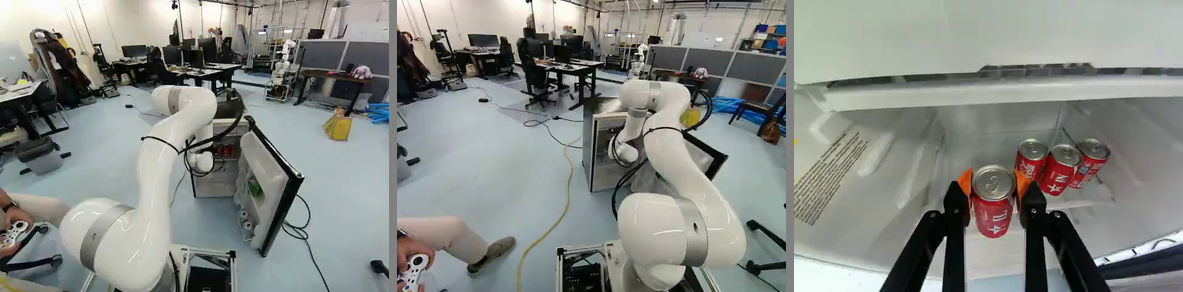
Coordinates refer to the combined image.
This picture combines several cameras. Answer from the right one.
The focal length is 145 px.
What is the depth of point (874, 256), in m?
0.163
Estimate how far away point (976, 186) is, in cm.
16.9
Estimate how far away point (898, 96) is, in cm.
11.4
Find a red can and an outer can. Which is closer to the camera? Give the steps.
Red can: at (994, 210), depth ≈ 16.4 cm
Outer can: at (1090, 164), depth ≈ 25.7 cm
Depths: 16.4 < 25.7
Closer to the camera: red can
